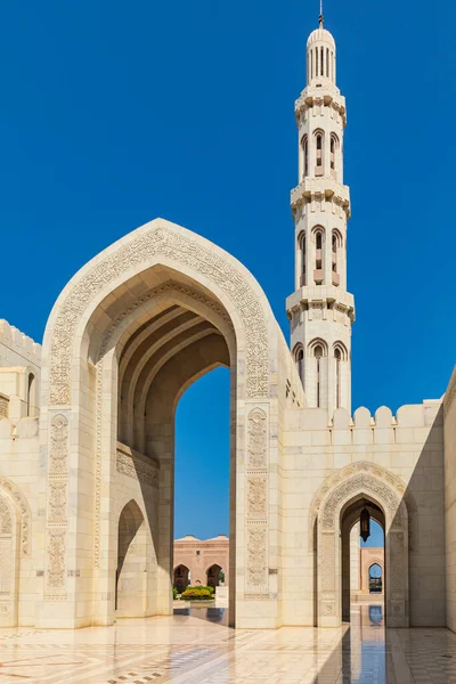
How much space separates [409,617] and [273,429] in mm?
4609

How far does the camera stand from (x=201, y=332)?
937 inches

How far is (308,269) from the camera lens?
31125 mm

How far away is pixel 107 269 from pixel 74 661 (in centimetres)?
991

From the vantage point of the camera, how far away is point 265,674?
34.5 feet

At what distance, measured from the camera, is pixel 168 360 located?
24562 millimetres

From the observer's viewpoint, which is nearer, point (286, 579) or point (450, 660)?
point (450, 660)

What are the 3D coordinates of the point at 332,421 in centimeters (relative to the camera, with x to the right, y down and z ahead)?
(221, 168, 2009)

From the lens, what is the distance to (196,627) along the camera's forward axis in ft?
61.0

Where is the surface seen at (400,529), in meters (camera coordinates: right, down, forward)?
(3.47, 3.77, 19.11)

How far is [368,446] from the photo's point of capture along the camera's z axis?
19641 millimetres

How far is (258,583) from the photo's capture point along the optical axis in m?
18.4

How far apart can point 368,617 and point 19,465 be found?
31.9 ft

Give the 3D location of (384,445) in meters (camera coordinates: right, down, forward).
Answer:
(3.24, 2.13, 19.61)

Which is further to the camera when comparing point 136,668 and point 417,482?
point 417,482

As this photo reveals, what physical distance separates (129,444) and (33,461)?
11.2 feet

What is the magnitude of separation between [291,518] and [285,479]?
2.62 feet

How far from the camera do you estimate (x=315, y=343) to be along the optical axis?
100 ft

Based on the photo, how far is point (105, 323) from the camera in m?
20.5

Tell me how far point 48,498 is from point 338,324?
1433cm

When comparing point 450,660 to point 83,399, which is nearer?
point 450,660
